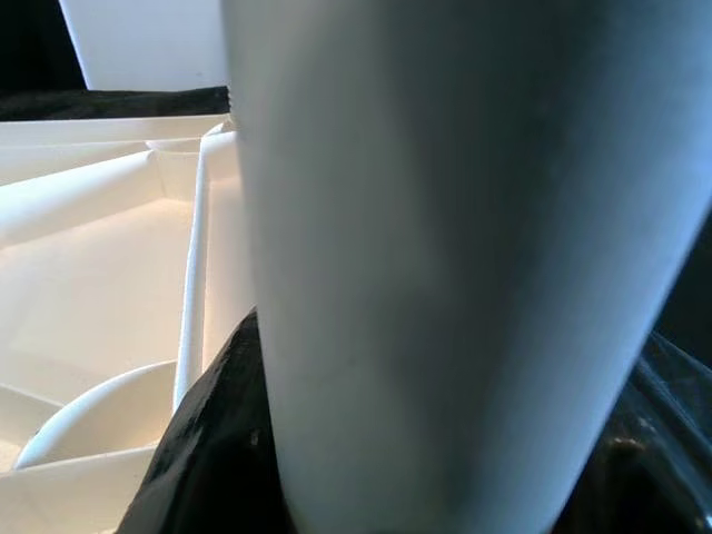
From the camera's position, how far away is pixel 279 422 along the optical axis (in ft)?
0.201

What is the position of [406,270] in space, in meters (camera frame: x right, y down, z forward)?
(0.006, 0.001, 0.050)

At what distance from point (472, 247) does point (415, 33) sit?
22mm

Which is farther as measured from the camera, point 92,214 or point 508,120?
point 92,214

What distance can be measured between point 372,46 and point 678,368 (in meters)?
0.060

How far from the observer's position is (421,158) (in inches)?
1.81

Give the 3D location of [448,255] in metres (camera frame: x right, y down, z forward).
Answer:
(0.010, -0.001, 0.049)

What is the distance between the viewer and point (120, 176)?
267 millimetres

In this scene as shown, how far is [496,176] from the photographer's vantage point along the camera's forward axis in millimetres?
46

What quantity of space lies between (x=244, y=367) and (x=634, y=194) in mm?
55

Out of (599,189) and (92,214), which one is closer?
(599,189)

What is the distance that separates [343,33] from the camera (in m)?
0.044

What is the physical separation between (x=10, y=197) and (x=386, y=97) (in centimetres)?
27.2

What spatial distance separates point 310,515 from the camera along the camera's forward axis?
0.061 m

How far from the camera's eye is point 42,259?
22.6 centimetres

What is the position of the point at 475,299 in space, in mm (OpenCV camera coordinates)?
(13, 4, 50)

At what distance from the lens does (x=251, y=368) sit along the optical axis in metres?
0.066

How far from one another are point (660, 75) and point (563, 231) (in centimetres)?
1.8

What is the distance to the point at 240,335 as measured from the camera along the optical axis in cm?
7.4
